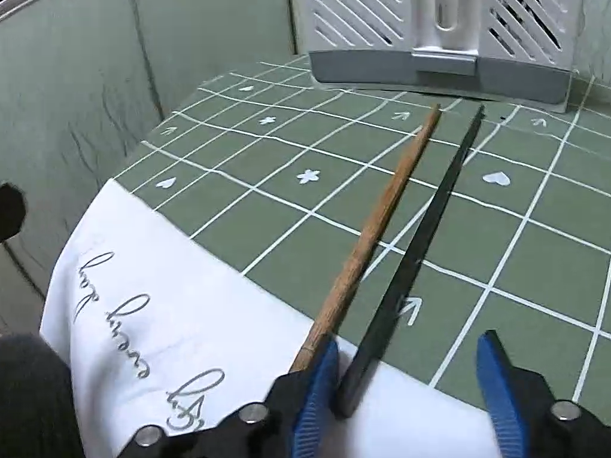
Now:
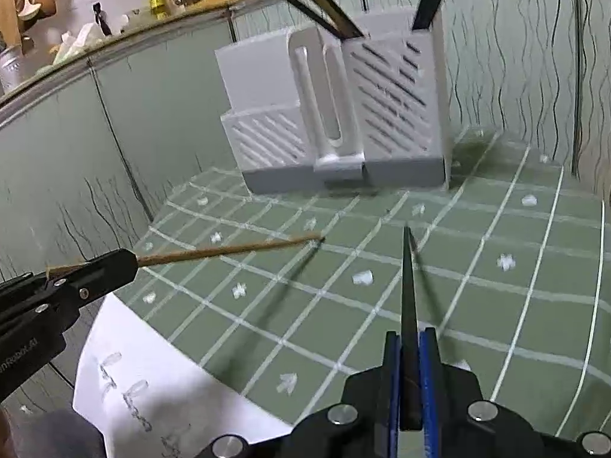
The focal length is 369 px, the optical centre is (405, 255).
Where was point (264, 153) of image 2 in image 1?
[346, 30]
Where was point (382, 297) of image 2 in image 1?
[532, 202]
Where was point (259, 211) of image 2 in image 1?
[328, 99]
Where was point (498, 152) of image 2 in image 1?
[600, 92]
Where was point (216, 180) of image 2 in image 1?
[263, 72]
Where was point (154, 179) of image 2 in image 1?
[175, 85]
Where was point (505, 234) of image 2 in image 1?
out of view
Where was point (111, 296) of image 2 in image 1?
[108, 184]
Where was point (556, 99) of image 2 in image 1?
out of view
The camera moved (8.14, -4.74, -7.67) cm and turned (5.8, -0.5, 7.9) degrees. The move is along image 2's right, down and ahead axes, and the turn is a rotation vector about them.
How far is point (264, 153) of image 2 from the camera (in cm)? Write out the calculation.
In image 1: (346, 30)
Lens distortion: too large to triangulate
Depth by eye ~ 37.2 cm
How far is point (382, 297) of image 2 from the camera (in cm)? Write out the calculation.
In image 1: (532, 202)
Lens distortion: small
With the camera's turn undone = (532, 202) rotated by (-5.8, 0.5, -7.9) degrees = (528, 223)
Shift in x = 528 - 382 = 146 px
Pixels from centre = 528 - 405 = 123 px
Depth = (focal length * move right - pixels from centre * move ahead) / shift = (369 * 8.14 - 123 * (-7.67)) / 146 = (3003.66 - (-943.41)) / 146 = 3947.07 / 146 = 27.0 cm
